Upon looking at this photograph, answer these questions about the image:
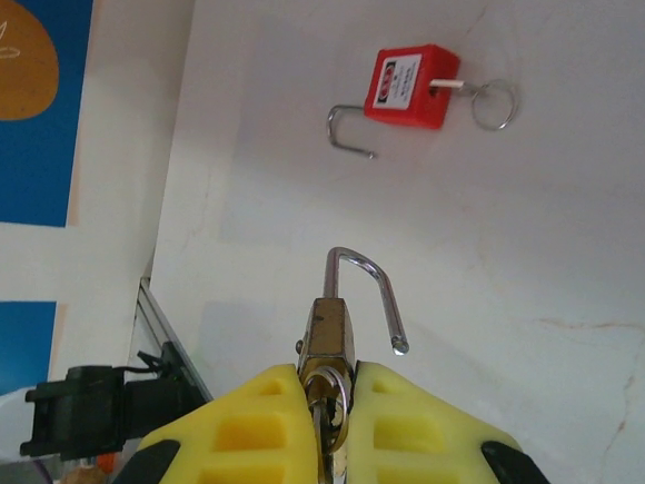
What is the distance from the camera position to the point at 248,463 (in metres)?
0.059

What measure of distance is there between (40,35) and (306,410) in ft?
2.369

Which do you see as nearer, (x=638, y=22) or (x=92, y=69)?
(x=638, y=22)

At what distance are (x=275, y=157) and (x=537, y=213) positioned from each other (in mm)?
248

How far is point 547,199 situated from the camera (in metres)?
0.178

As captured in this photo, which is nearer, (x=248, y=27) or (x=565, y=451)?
(x=565, y=451)

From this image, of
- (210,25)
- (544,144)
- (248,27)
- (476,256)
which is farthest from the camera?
(210,25)

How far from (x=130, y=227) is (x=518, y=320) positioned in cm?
67.5

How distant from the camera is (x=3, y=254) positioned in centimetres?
64.4

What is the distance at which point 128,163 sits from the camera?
0.695m

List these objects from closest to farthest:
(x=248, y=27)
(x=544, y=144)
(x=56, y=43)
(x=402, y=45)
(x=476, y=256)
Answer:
(x=544, y=144) < (x=476, y=256) < (x=402, y=45) < (x=248, y=27) < (x=56, y=43)

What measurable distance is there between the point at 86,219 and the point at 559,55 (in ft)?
2.280

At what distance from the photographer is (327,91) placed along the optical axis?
0.321m

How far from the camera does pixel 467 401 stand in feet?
0.663

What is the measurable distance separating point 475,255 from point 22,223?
0.679m

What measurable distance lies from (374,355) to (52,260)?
2.032ft

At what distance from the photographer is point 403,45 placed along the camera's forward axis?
258 mm

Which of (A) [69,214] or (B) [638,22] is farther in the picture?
(A) [69,214]

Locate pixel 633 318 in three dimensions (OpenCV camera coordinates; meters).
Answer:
(0.108, 0.027, 0.150)

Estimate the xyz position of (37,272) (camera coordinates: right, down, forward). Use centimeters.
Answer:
(-44.1, 4.6, 67.3)

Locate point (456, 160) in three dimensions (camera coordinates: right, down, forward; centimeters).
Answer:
(6.7, -4.1, 21.8)

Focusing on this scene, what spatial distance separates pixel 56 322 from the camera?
0.707 metres

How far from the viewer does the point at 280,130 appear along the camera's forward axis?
379mm
